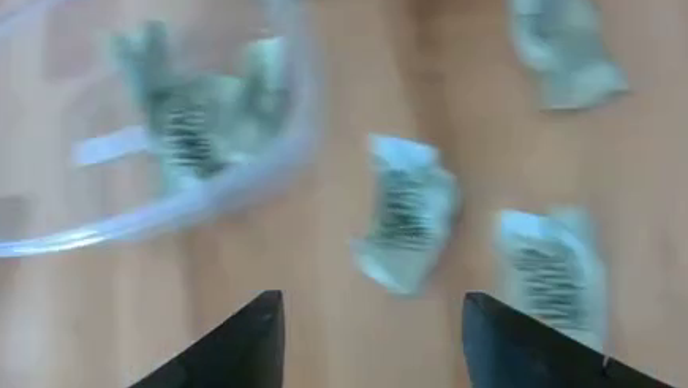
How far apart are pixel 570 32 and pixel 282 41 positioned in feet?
0.370

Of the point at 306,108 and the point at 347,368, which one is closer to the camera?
the point at 347,368

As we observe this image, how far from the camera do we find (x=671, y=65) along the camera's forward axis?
7.36 inches

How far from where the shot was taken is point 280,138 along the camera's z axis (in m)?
0.210

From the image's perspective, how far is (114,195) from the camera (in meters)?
0.220

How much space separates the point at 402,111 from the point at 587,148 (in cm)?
6.8

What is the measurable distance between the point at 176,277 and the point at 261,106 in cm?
7.8

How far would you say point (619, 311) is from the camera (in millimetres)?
171

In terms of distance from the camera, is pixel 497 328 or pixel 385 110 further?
pixel 385 110

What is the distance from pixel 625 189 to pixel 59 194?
9.07 inches

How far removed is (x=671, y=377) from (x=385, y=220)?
0.349ft

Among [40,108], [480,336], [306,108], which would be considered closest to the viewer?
[480,336]

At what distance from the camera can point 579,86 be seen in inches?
7.46

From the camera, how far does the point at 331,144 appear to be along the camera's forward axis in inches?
8.09

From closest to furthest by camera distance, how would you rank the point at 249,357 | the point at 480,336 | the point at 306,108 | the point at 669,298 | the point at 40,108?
the point at 249,357
the point at 480,336
the point at 669,298
the point at 306,108
the point at 40,108

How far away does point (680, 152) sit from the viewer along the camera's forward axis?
0.588 feet

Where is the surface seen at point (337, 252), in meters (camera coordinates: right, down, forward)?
(-0.003, 0.022, 0.195)

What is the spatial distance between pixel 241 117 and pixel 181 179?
0.113 feet

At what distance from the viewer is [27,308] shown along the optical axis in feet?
0.709

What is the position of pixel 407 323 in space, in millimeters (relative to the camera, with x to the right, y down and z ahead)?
(23, 47, 184)

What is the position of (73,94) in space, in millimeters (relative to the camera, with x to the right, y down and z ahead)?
(-126, -46, 237)

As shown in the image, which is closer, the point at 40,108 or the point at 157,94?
the point at 157,94

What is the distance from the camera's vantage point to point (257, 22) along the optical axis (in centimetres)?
22.6
